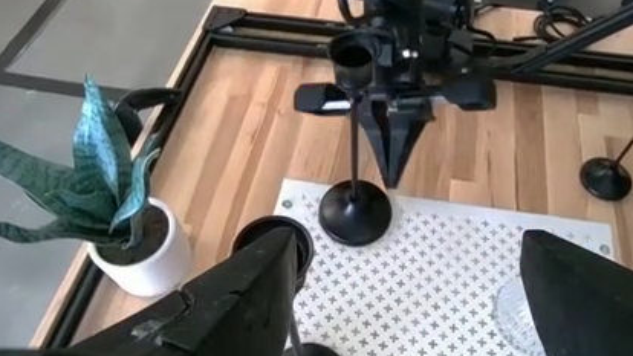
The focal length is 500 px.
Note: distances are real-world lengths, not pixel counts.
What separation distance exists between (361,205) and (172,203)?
0.32 meters

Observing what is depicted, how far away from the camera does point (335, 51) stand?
413 millimetres

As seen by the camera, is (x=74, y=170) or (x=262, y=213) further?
(x=262, y=213)

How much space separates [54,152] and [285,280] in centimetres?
199.1

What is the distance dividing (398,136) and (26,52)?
2.19 meters

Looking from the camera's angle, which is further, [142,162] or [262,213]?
[262,213]

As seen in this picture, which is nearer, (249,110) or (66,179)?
(66,179)

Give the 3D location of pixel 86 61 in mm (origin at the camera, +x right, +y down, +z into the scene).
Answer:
(-935, -476, 2117)

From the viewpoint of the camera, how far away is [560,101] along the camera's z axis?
735 mm

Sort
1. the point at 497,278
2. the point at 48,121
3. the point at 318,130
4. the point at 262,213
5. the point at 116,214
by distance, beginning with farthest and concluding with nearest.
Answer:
the point at 48,121 → the point at 318,130 → the point at 262,213 → the point at 116,214 → the point at 497,278

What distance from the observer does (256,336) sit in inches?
3.15

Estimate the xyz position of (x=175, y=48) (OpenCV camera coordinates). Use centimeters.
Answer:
(-58.5, -54.4, 213.1)

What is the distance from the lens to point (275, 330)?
0.09 metres

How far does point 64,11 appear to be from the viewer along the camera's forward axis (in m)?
2.31

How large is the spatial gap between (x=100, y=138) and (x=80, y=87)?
68.28 inches

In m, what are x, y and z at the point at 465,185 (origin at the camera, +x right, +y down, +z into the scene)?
(0.205, 0.011, 0.662)

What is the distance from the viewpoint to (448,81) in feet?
1.36

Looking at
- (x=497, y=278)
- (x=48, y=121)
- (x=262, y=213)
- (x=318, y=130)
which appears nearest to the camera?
(x=497, y=278)

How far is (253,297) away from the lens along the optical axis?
3.08 inches

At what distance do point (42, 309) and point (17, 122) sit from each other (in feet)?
2.59

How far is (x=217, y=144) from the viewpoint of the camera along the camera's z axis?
2.400 ft

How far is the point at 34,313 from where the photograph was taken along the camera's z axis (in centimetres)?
151.6

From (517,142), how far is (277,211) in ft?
1.32
